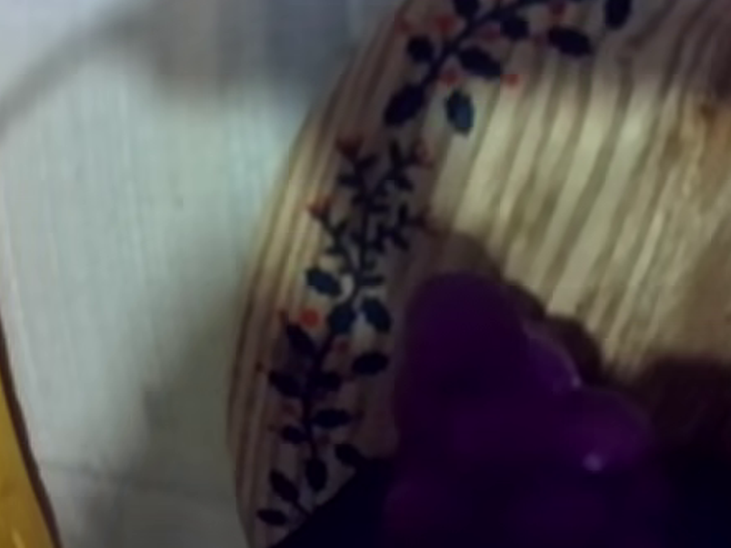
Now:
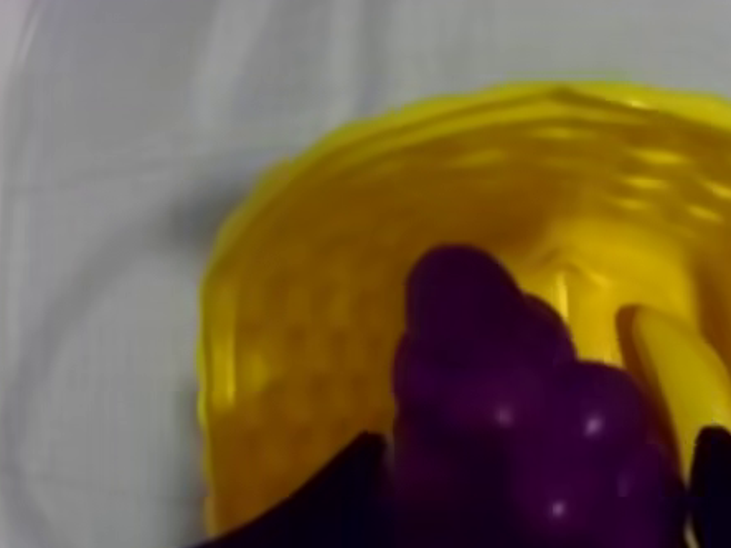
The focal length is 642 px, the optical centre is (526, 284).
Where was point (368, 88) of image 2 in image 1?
out of view
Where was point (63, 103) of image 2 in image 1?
out of view
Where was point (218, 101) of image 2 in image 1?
out of view
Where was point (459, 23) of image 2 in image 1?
out of view
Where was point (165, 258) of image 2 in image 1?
out of view
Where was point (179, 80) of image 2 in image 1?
out of view
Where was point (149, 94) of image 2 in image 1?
out of view
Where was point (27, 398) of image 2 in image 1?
out of view
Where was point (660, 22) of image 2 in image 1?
out of view
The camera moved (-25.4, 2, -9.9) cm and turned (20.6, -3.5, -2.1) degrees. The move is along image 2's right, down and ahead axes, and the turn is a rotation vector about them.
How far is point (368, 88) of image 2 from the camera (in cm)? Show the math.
In image 1: out of view, so can't triangulate
Estimated depth ≈ 28.1 cm
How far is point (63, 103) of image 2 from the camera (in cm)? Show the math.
In image 1: out of view, so can't triangulate
Estimated depth ≈ 30.5 cm
